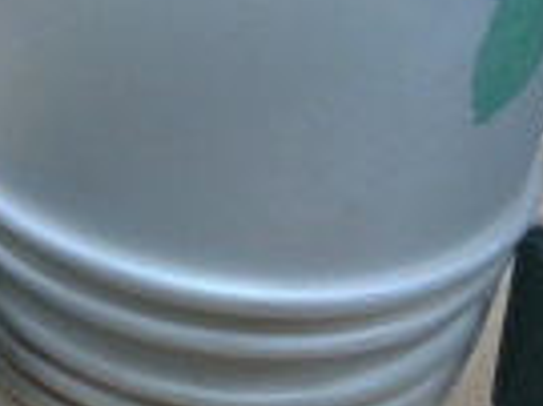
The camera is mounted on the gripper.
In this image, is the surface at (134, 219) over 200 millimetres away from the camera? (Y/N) N
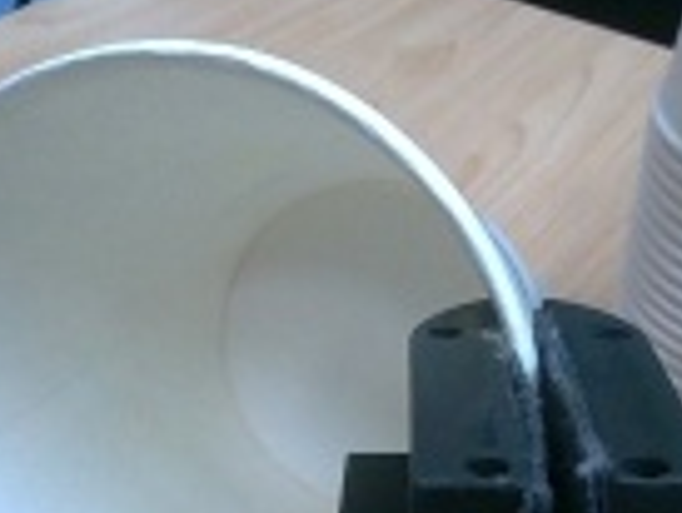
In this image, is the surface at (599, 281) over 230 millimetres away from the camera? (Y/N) Y
